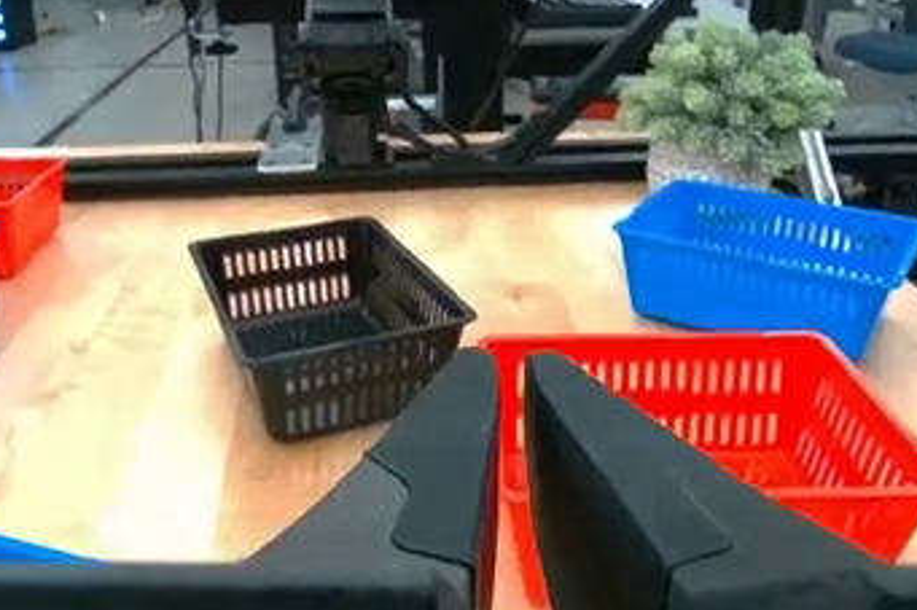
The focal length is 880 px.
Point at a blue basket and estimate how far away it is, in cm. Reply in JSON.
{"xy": [746, 259], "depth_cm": 46.0}
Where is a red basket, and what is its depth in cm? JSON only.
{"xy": [756, 396], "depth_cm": 38.4}
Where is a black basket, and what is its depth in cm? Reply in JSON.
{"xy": [340, 315], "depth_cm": 52.7}
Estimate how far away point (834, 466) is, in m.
0.347
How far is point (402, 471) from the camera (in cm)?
7.2
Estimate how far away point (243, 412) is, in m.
0.434
